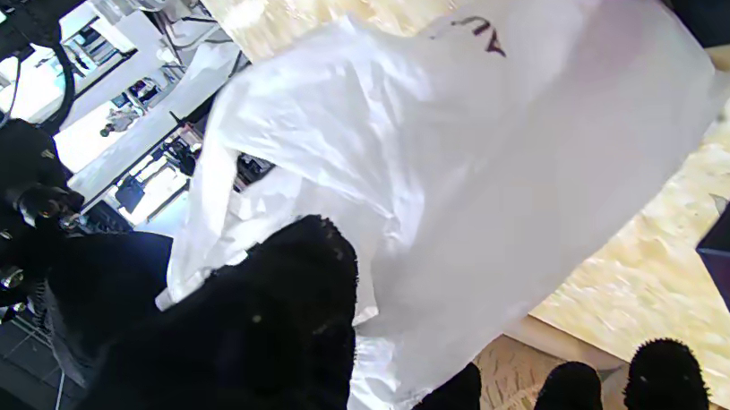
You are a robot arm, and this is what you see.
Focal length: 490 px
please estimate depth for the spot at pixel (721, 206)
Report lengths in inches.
The camera is 10.5 in from the spot at pixel (721, 206).

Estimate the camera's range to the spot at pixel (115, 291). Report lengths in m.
The spot at pixel (115, 291) sits about 0.228 m away.

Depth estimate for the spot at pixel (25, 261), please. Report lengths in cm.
It's about 23.0 cm away.

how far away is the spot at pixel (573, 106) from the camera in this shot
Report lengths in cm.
15.3 cm or so.

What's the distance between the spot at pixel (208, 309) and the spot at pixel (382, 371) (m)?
My estimate is 0.081 m.

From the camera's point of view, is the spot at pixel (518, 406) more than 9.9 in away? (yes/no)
yes

